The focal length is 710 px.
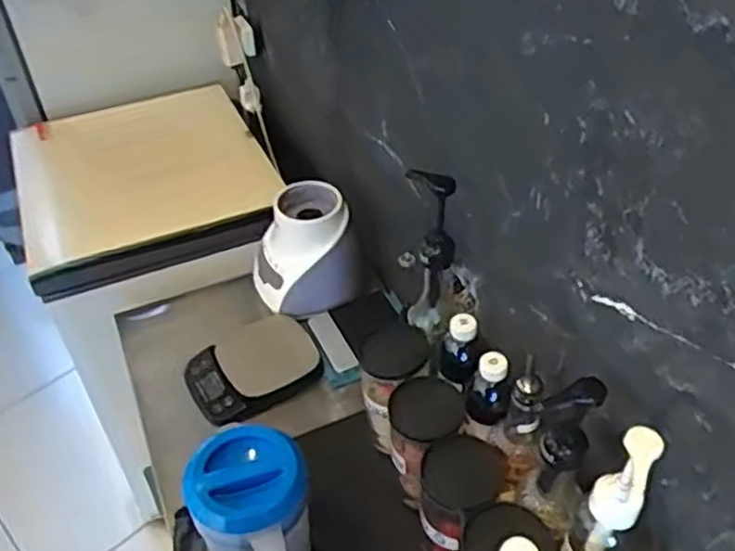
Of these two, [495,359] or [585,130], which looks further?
[495,359]

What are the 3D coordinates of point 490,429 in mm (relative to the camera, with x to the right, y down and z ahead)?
(148, 186, 852)

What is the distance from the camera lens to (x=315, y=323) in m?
1.196

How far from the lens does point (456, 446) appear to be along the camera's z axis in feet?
2.662

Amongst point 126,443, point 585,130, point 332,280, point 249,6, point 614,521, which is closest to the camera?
point 585,130

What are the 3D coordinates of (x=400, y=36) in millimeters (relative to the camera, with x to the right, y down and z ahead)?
(50, -364, 1079)

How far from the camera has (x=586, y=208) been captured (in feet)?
2.075

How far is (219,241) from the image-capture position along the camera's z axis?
4.183ft

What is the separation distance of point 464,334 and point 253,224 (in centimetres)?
54.5

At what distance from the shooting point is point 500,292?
0.846 m

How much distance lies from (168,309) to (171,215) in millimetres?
408

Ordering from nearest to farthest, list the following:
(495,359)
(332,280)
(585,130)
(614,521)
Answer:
(585,130), (614,521), (495,359), (332,280)

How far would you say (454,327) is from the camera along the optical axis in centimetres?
88.4

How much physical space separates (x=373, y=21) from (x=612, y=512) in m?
0.749

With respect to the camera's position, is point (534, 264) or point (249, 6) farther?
point (249, 6)

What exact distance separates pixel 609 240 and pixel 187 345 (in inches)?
29.14

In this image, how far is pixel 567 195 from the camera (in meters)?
0.648

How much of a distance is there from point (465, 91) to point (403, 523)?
2.251ft

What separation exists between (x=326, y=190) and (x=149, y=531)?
1.015m

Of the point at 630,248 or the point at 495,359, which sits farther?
the point at 495,359

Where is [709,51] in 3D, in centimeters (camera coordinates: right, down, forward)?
(22.6, -14.8, 46.9)

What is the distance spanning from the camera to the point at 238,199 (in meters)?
1.546

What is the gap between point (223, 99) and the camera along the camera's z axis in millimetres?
1634
